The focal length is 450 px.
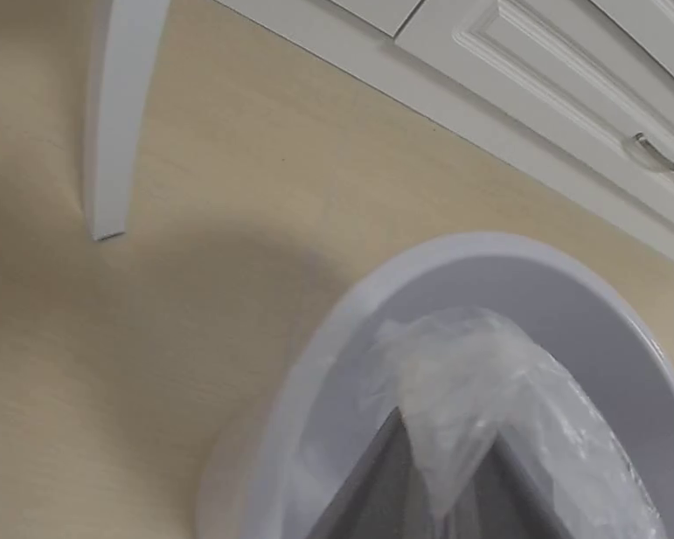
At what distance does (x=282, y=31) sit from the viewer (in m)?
0.510

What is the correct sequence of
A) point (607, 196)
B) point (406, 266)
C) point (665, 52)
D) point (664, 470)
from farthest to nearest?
point (607, 196), point (665, 52), point (664, 470), point (406, 266)

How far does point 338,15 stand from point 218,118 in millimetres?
188

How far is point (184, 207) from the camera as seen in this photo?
38.6 cm

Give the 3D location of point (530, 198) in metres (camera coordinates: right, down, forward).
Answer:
(0.280, -0.098, 0.615)

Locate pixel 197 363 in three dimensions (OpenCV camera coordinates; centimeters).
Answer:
(-10.5, 7.1, 34.4)

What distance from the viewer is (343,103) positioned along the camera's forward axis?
52.2 cm

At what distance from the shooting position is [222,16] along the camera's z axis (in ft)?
1.603

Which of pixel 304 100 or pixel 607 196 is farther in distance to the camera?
pixel 607 196

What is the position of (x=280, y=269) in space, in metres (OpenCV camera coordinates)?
(-0.050, 0.000, 0.404)

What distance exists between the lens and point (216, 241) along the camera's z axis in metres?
0.388

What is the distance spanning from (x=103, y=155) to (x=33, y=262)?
125 millimetres

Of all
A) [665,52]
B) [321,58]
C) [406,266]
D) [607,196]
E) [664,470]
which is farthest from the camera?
[607,196]

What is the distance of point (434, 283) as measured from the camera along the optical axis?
0.170 m

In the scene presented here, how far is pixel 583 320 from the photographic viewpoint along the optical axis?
0.694 feet

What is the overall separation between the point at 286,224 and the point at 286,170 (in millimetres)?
60

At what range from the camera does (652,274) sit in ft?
2.290

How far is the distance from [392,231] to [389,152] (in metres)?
0.108

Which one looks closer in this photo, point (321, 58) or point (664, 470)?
point (664, 470)

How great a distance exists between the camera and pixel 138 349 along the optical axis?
0.329 metres

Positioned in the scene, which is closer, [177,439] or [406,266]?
[406,266]

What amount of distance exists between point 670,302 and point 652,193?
23.6 cm

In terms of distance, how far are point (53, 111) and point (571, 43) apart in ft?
1.745
